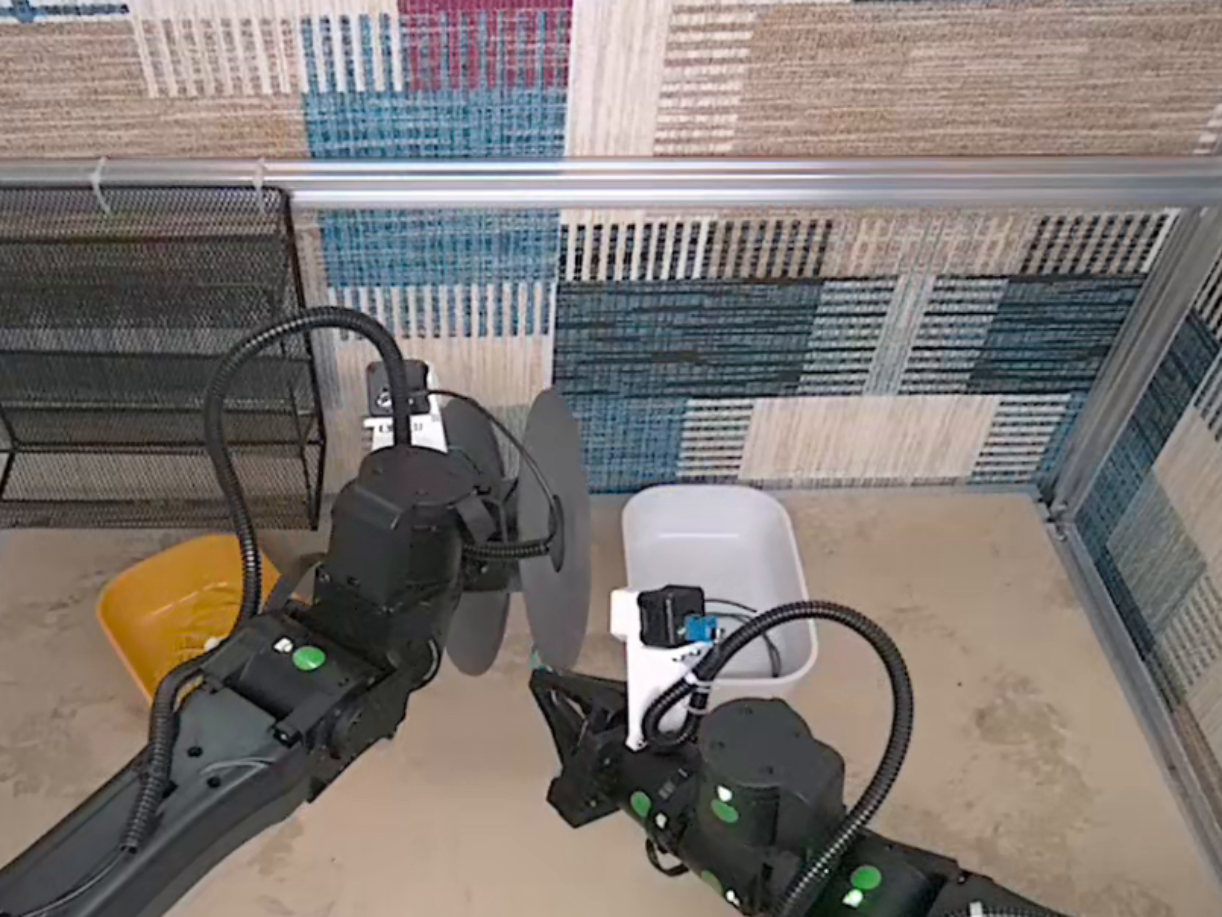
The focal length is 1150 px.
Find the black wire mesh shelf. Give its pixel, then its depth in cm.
(78, 359), 112.4 cm
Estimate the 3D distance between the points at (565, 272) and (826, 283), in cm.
25.0
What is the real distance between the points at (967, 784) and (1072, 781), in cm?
9.3
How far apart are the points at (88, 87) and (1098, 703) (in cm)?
103.9
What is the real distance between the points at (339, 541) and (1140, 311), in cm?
92.3
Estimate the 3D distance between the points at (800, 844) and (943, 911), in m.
0.074
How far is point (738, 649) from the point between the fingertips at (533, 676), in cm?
15.5
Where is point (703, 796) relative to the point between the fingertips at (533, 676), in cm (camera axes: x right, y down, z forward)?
7.8, 5.3, -15.9
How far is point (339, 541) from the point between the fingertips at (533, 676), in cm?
22.7
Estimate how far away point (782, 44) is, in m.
0.913
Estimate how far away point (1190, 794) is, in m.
1.059
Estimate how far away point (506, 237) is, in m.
1.045
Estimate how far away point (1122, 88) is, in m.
0.947
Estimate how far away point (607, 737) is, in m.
0.650
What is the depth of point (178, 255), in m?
1.042
